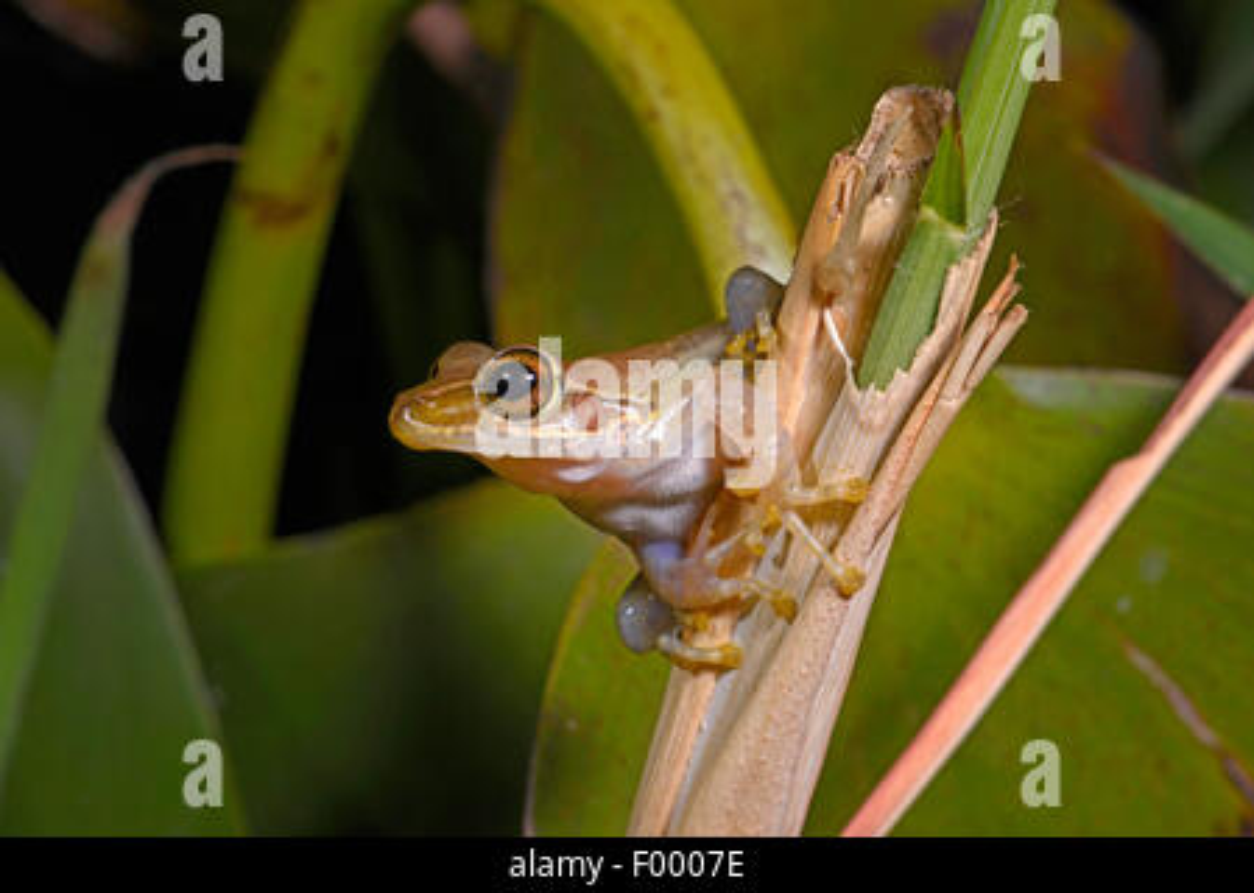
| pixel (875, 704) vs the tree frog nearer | tree frog |
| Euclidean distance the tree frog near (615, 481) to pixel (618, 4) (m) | 0.068 |
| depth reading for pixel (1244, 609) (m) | 0.211 |
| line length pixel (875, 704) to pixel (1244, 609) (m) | 0.037 |
